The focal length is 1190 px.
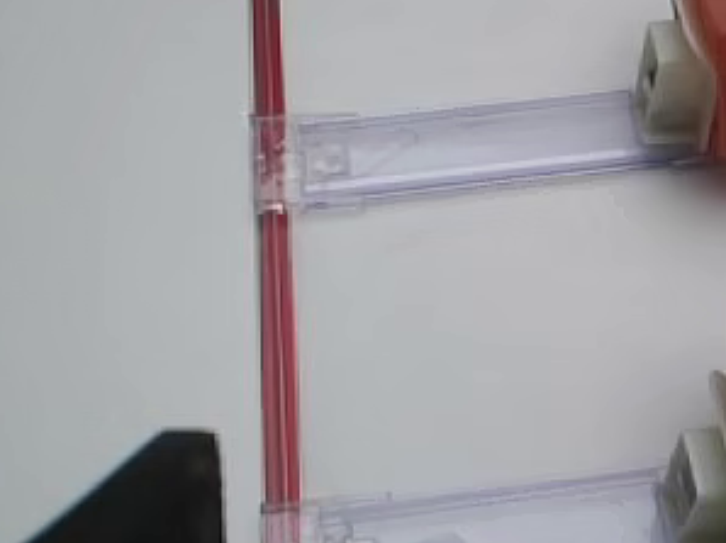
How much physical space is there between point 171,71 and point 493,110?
118mm

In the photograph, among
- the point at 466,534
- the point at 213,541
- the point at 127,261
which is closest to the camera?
the point at 213,541

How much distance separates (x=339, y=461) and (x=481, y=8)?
18.6 cm

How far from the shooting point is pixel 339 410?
0.361 meters

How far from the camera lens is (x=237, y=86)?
1.422 feet

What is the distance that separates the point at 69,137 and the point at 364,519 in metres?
0.177

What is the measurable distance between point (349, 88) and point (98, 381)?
0.135 m

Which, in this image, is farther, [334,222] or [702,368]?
[334,222]

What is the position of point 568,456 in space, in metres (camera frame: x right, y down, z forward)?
(0.060, 0.054, 0.346)

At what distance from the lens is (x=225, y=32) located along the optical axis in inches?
17.62

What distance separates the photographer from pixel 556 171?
40.0 centimetres

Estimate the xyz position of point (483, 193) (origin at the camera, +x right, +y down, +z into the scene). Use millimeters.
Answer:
(40, -26, 398)

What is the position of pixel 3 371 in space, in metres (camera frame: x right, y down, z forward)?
(-0.109, 0.030, 0.380)

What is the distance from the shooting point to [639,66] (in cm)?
39.5

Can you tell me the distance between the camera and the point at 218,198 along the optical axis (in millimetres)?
407

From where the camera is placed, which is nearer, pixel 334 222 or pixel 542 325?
pixel 542 325

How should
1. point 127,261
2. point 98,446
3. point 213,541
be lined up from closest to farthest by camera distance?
point 213,541
point 98,446
point 127,261

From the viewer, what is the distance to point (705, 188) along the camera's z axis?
0.391 meters

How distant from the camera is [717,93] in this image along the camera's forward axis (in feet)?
1.173

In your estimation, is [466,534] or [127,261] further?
[127,261]

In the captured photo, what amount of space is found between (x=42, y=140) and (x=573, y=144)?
0.605 feet

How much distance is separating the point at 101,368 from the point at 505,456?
0.127 metres

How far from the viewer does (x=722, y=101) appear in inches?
13.99
